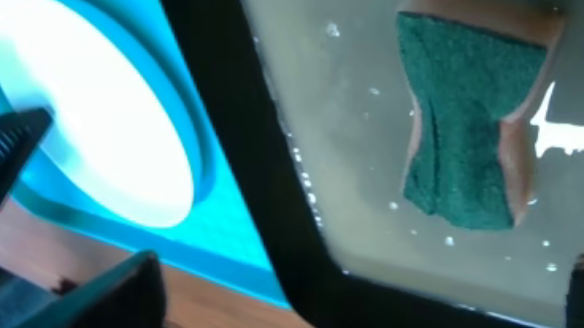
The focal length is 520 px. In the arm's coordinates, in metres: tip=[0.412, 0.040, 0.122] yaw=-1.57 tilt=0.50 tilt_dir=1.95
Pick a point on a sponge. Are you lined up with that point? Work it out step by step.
Sponge: pixel (480, 38)
Spot straight below the gripper: (503, 43)
Gap right in the picture ≈ -0.007 m
Gap up in the picture ≈ 0.000 m
Picture right, in the arm's axes = (cos(yaw), sin(yaw)) = (cos(-1.57), sin(-1.57)) = (0.001, -1.000)
Picture up, in the arm's axes = (-sin(yaw), cos(yaw)) = (1.000, 0.001)
Move = gap right * picture right + gap up * picture up = -0.007 * (0.001, -1.000) + 0.000 * (1.000, 0.001) = (0.000, 0.007) m
Target = tip + move = (0.412, 0.040) + (0.000, 0.007) = (0.412, 0.047) m
Distance to move = sqrt(0.000^2 + 0.007^2) = 0.007 m
Lined up (within 0.02 m)? 0.007 < 0.02, so yes
